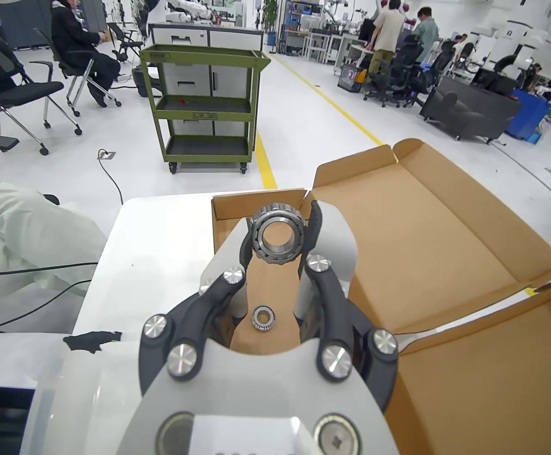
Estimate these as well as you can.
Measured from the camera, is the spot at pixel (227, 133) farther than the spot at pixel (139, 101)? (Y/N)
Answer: N
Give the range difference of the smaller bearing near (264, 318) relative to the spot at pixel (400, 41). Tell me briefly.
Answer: My estimate is -2.29 metres.
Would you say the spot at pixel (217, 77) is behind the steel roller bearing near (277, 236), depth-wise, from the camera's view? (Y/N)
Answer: Y
